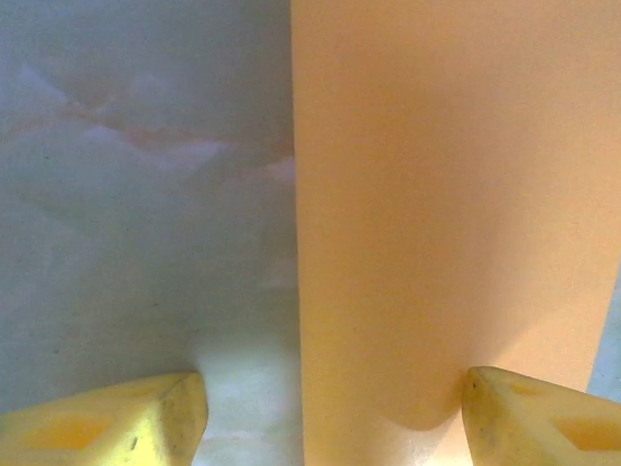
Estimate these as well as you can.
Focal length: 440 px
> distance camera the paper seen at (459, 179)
3.6 in.
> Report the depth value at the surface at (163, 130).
2.8 in.
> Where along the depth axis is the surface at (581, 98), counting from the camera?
3.6 in.
